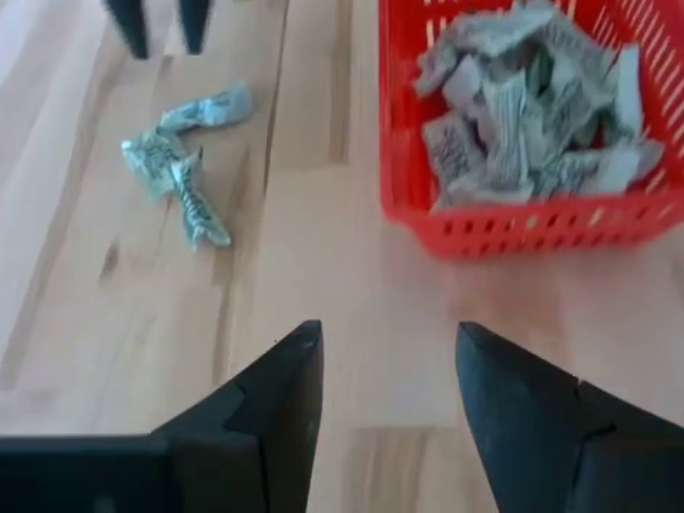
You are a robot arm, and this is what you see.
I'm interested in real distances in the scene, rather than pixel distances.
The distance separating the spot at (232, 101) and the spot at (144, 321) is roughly 13.0 centimetres.
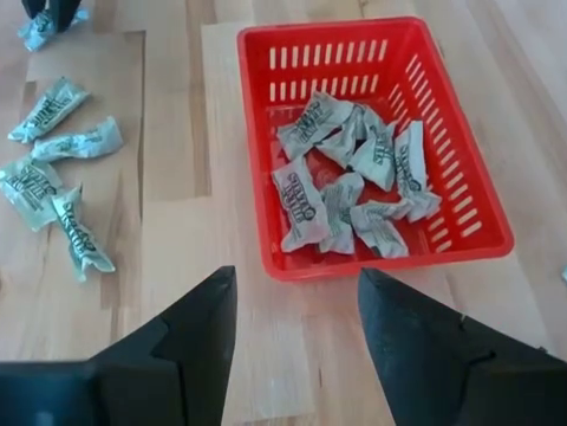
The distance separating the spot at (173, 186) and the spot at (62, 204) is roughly 6.5 centimetres.
